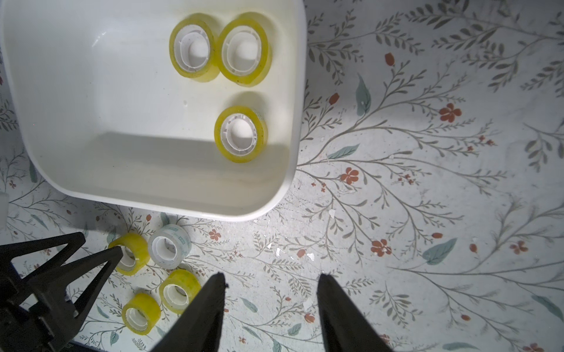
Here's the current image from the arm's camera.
Compared with the jaws, the yellow roll @ [132, 243] is off to the left.
Aligning the TCP with the yellow-tinted tape roll @ [183, 280] requires a shift to the left.
The fingertips would come level with the yellow-tinted tape roll @ [183, 280] after a forward move of 0.102 m.
